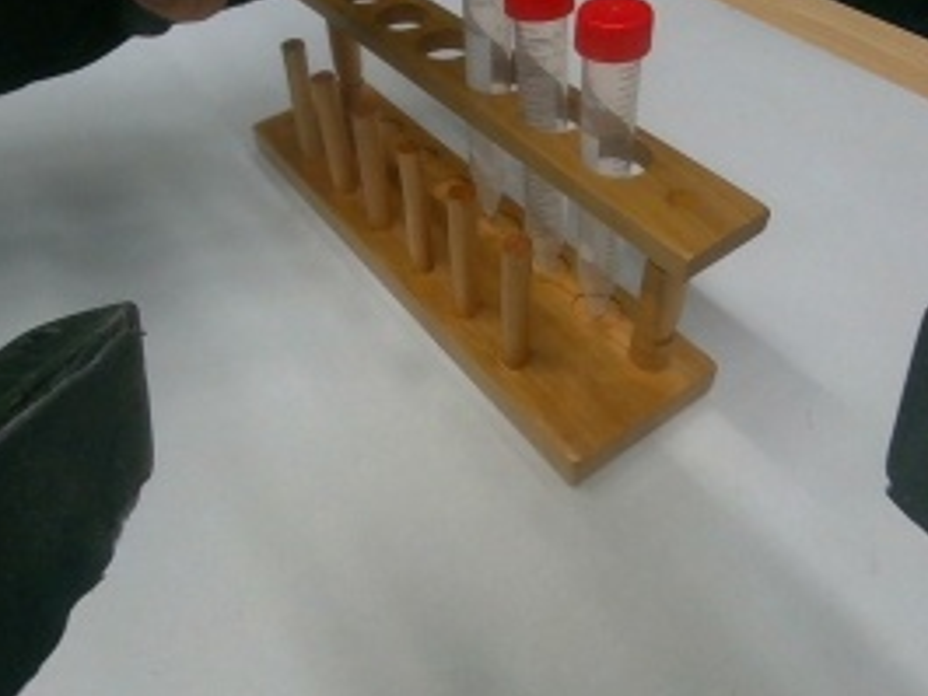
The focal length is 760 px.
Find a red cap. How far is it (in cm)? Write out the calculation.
Location: (614, 19)
Opposite edges: (576, 27), (649, 27)
Size in pixels = 649 - 576 = 73 px
Physical size: about 1.9 cm
Depth = focal length * physical size / size in pixels = 760 * 1.9 / 73 = 19.8 cm
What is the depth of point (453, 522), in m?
0.25
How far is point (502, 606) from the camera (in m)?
0.23
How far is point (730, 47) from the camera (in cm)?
44.6
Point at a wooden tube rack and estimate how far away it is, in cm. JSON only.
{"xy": [607, 368], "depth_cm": 26.8}
